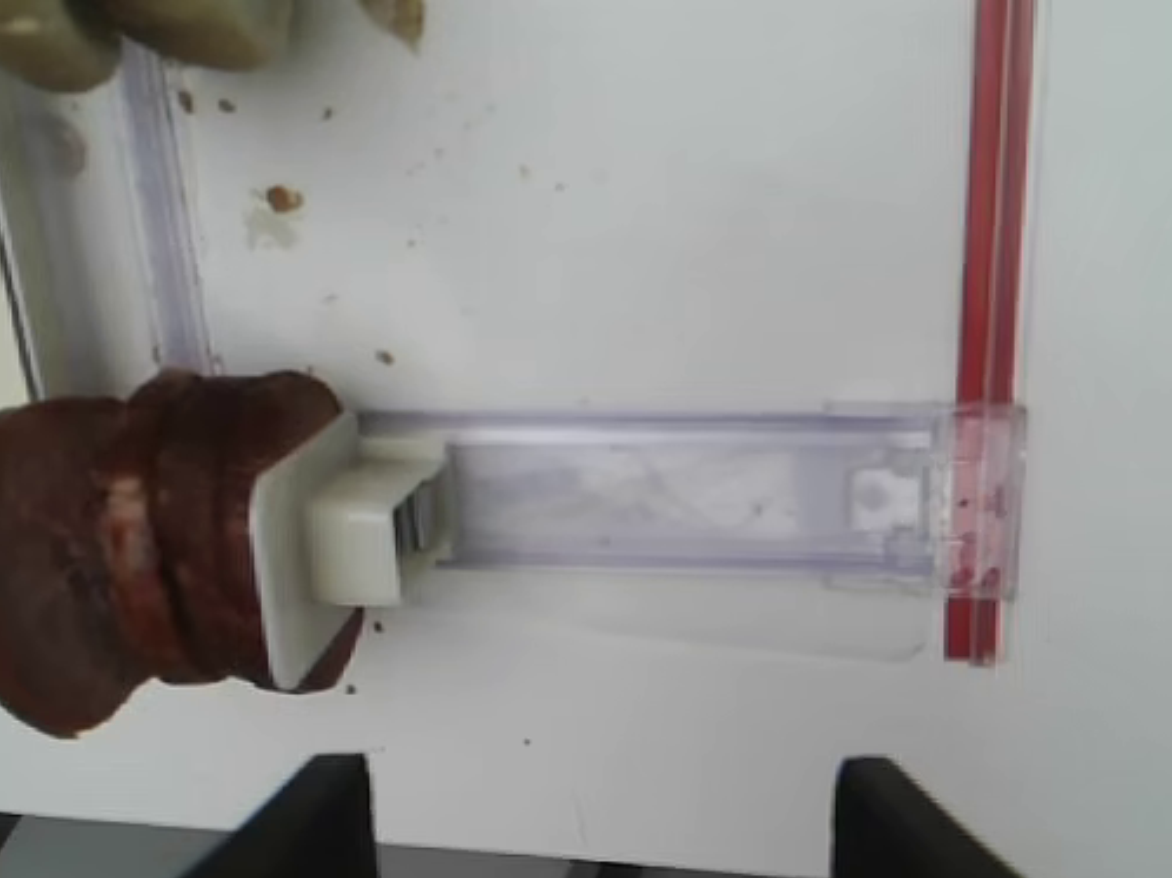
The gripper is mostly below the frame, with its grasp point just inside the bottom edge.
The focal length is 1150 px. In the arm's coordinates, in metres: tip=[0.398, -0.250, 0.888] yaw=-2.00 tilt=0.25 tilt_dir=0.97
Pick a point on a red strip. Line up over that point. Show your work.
Red strip: at (980, 288)
Where the gripper would land: (748, 497)
Gap right in the image ≈ 0.040 m
Gap up in the image ≈ 0.044 m
Image right, in the arm's axes = (cos(yaw), sin(yaw)) = (cos(-2.00), sin(-2.00)) = (-0.416, -0.909)
Image up, in the arm's axes = (-sin(yaw), cos(yaw)) = (0.909, -0.416)
Move = gap right × image right + gap up × image up = 0.040 × (-0.416, -0.909) + 0.044 × (0.909, -0.416) = (0.023, -0.055) m
Goal = tip + move = (0.398, -0.250) + (0.023, -0.055) = (0.421, -0.305) m
Distance to move = √(0.023² + (-0.055)²) = 0.060 m
Lined up before the move (within 0.02 m)? 0.060 ≥ 0.02, so no
